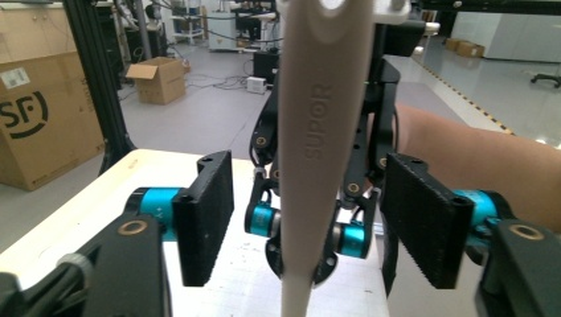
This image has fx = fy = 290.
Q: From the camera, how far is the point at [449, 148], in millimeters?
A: 266
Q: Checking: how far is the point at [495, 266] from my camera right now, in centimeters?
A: 6.3
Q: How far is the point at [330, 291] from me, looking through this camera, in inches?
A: 15.5
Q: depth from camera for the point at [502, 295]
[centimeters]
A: 6.2
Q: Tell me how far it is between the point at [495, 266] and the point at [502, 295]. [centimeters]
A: 0.6
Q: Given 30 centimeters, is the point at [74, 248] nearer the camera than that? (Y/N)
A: N
